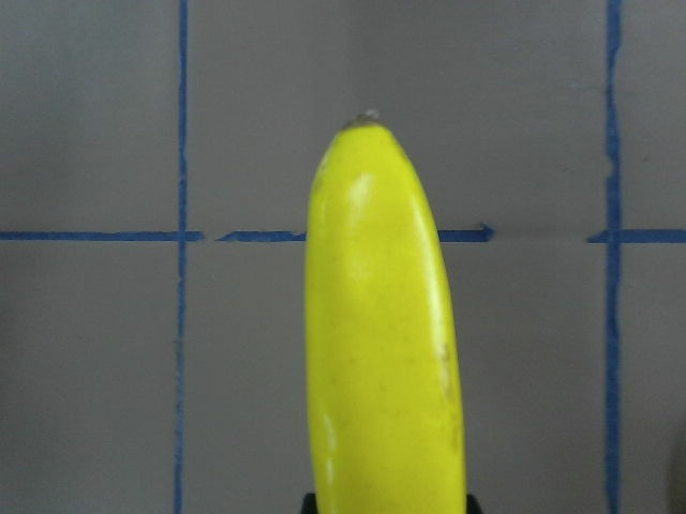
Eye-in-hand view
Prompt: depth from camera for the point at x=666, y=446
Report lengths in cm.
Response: 36.0 centimetres

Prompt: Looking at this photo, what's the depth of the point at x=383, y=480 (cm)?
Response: 12.3 centimetres

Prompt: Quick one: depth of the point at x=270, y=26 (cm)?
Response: 48.0 centimetres

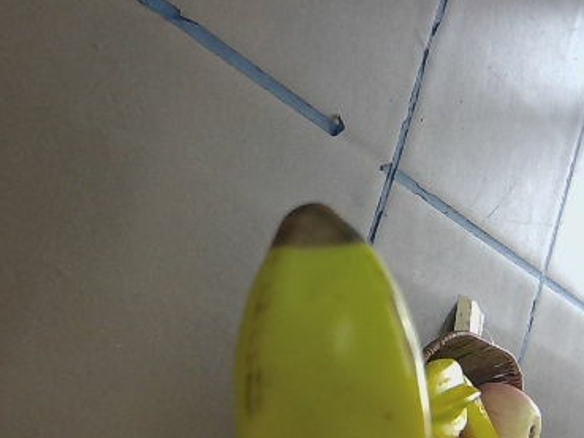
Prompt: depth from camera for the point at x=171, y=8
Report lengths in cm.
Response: 43.4 centimetres

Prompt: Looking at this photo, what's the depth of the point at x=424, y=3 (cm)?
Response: 64.2 centimetres

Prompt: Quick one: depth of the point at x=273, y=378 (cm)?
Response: 11.3 centimetres

